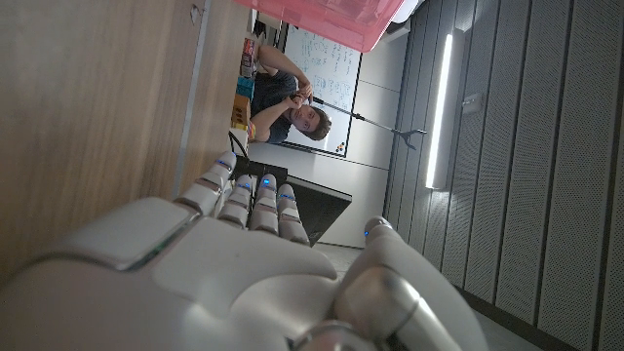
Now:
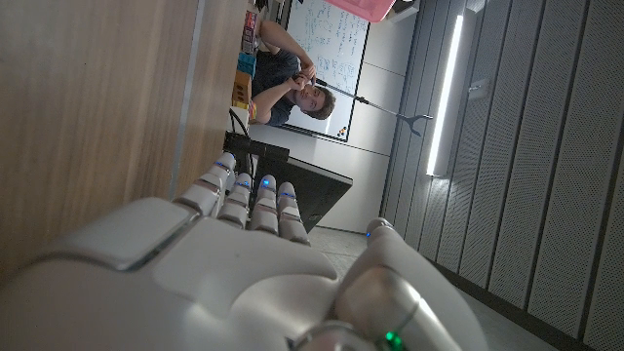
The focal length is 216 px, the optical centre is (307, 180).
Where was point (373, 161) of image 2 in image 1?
[372, 175]
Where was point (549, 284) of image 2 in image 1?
[557, 297]
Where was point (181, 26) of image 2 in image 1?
[182, 63]
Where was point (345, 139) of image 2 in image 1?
[344, 155]
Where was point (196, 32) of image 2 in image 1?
[196, 66]
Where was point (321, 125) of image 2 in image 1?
[319, 142]
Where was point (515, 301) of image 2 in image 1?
[524, 317]
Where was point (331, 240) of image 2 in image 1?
[332, 257]
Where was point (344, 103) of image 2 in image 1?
[341, 120]
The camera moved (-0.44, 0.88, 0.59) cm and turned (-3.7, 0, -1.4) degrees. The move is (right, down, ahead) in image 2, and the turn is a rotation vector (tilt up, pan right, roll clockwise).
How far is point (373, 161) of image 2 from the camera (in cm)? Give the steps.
Match in image 1: (372, 175)
Lens distortion: small
Without the rotation = (372, 175) rotated by (3.7, 0, 1.4) degrees = (372, 163)
Parallax in y = 163 - 161 = 2 px, too small to triangulate
Depth ≈ 246.2 cm
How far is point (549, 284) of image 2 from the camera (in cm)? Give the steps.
Match in image 1: (557, 297)
Lens distortion: small, but non-square pixels can throw off triangulation
Depth ≈ 107.8 cm
